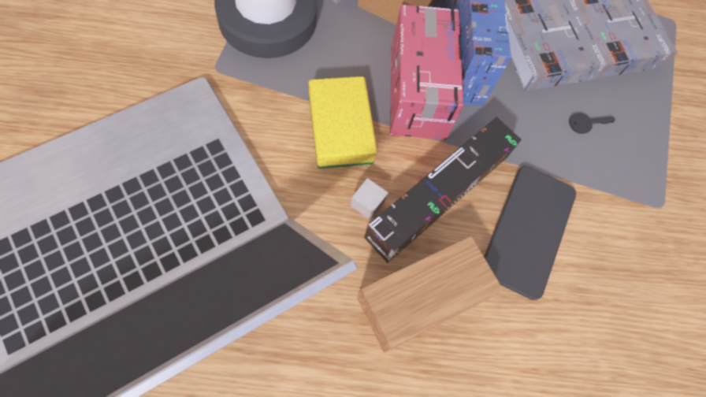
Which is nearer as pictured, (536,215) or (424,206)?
(424,206)

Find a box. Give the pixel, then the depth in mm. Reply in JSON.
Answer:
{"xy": [440, 190], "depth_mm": 527}

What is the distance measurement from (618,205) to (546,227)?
0.101m

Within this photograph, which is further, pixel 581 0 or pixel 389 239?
pixel 581 0

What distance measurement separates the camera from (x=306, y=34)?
0.619 m

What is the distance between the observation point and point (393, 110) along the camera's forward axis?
22.79 inches

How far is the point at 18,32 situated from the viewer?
61.2 cm

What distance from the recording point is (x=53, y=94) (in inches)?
23.01

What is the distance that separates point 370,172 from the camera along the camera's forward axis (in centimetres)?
57.9

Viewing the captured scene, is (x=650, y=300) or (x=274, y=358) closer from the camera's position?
(x=274, y=358)

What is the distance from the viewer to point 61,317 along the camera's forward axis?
48.2 centimetres

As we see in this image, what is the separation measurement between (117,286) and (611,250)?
522mm

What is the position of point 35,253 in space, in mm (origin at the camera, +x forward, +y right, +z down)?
(502, -312, 54)

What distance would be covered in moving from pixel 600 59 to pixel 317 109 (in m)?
0.357

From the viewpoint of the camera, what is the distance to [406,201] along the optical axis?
0.520 metres

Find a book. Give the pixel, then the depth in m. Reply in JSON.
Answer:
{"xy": [584, 40], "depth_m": 0.639}

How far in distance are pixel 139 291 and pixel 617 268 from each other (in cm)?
50.2

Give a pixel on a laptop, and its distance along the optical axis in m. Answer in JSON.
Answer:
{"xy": [143, 250], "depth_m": 0.512}

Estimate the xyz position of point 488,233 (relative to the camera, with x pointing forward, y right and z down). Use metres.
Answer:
(0.563, 0.149, 0.039)

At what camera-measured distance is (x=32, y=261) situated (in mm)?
500
